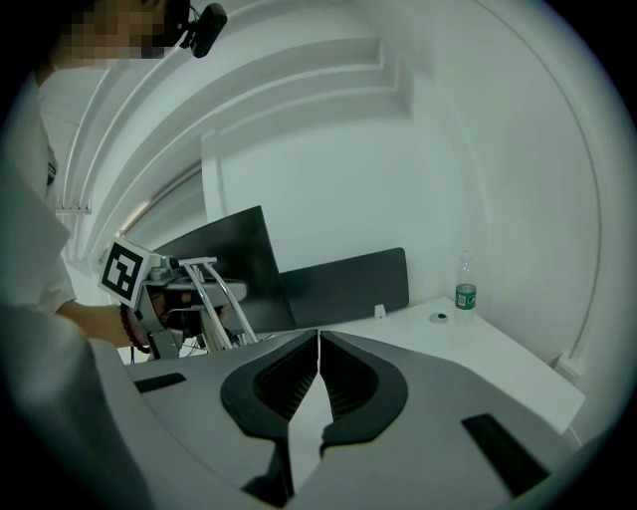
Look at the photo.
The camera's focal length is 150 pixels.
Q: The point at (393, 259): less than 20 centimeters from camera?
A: no
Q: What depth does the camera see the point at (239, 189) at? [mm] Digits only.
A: 569
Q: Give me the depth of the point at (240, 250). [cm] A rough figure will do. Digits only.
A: 37
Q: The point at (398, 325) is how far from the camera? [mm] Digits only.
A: 448
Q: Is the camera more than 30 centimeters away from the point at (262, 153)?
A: yes
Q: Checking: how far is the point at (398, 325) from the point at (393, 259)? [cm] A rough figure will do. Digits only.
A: 23
